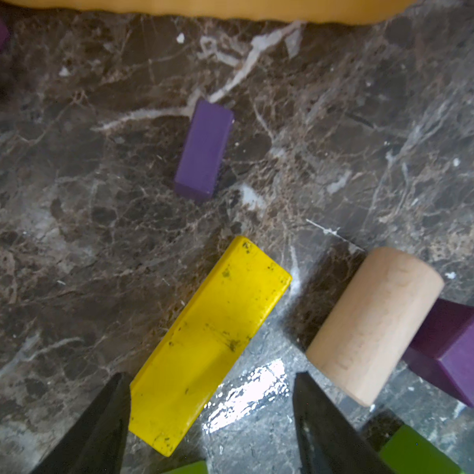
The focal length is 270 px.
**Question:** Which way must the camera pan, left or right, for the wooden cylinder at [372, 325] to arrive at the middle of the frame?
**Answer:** right

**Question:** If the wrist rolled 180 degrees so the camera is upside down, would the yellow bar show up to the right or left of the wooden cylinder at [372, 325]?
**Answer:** right

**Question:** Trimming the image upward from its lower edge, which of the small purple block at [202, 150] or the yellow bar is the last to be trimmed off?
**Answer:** the small purple block

